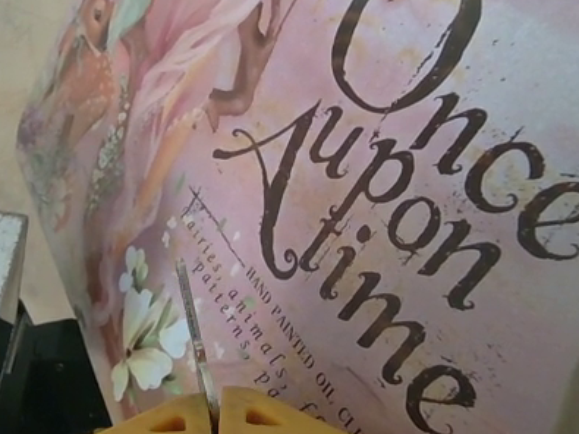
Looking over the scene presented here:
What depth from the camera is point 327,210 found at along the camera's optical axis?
9.5 cm

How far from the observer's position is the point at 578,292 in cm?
6.9

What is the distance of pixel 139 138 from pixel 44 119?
0.238ft

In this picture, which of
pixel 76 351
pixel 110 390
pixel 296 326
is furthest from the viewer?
pixel 76 351

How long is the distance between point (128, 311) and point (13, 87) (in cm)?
42.3

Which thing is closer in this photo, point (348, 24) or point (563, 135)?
point (563, 135)

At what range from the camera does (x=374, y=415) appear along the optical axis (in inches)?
3.32

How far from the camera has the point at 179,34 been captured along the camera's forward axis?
13.6 cm

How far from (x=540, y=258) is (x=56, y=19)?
0.448 metres

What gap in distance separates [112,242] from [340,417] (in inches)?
3.24

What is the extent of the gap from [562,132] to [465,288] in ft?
0.072

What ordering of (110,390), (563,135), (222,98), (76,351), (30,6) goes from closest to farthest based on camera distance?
(563,135)
(222,98)
(110,390)
(76,351)
(30,6)

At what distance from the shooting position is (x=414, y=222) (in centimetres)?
8.4

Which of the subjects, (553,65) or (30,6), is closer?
(553,65)

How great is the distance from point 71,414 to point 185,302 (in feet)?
0.284

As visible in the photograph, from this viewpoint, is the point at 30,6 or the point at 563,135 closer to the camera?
the point at 563,135

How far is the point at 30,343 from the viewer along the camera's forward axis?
0.177m

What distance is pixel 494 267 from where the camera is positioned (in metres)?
0.075

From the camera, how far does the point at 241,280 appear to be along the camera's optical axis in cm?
10.8

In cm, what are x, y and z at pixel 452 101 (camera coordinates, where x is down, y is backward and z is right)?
(-1.6, -8.3, 2.2)

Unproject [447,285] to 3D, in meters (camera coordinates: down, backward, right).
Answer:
(0.009, -0.079, 0.021)

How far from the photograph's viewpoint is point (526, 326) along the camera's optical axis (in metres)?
0.072

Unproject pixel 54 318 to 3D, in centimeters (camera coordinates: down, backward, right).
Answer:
(6.5, -35.1, -14.9)
